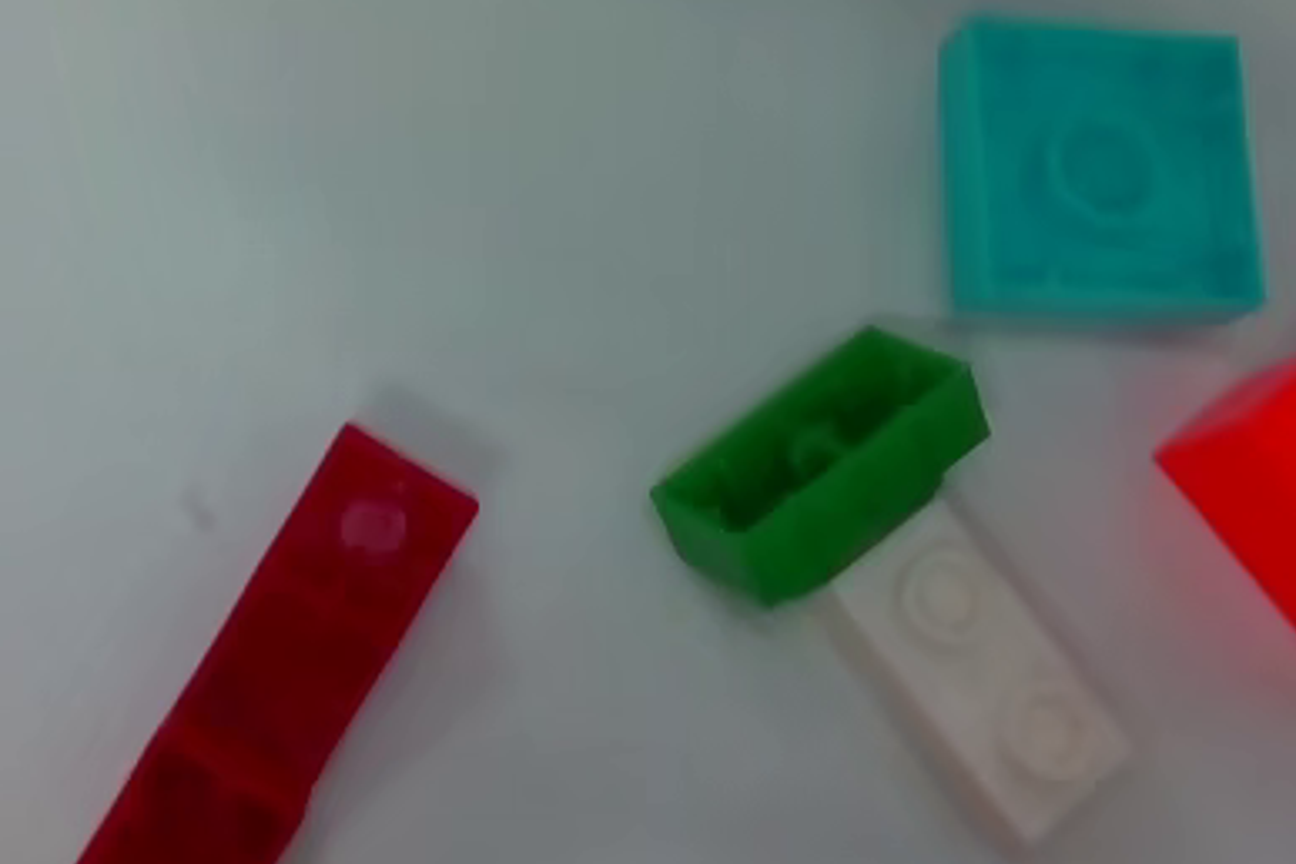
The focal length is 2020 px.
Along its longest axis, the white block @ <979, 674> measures 3.1 cm.
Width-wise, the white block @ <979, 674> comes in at 1.7 cm.
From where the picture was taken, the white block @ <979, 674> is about 20.4 cm away.
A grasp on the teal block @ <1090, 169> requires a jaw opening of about 3.3 cm.
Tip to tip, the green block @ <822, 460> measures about 3.4 cm.
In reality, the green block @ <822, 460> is 1.9 cm wide.
